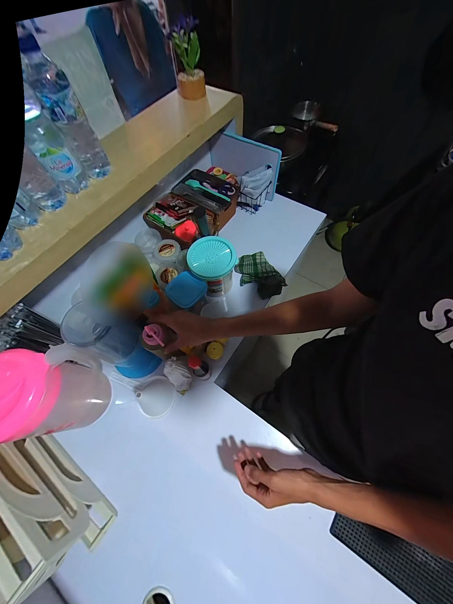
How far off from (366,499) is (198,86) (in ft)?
3.291

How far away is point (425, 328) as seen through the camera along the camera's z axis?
216 mm

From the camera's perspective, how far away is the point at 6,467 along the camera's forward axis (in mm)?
409

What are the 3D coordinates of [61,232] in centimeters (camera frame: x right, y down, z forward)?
(-35.6, -14.9, 47.0)

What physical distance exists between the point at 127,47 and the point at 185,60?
2.696ft

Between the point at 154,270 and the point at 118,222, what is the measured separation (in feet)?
0.578

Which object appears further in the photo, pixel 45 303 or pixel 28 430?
pixel 45 303

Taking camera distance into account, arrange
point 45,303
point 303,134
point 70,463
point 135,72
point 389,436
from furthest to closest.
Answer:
1. point 135,72
2. point 303,134
3. point 45,303
4. point 70,463
5. point 389,436

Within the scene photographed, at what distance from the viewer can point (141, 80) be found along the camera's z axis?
1128 millimetres

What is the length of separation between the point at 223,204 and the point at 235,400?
613 mm

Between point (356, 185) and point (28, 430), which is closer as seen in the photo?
point (28, 430)

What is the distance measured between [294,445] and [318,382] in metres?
0.202

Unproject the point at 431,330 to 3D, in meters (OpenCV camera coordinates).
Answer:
(0.198, 0.027, 0.211)

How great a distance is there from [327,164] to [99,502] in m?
1.544

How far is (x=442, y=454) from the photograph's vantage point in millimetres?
229

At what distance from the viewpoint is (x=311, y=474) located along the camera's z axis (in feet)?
1.235

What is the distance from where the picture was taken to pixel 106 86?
23.32 inches

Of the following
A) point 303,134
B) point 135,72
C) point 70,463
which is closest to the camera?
point 70,463

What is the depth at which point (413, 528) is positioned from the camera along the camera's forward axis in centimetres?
29.7

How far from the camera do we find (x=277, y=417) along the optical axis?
119.9cm

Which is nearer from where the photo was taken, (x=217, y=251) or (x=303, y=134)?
(x=217, y=251)

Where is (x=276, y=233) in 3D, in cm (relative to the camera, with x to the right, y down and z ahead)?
(21.3, -29.0, 92.1)

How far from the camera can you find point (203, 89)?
0.633 metres
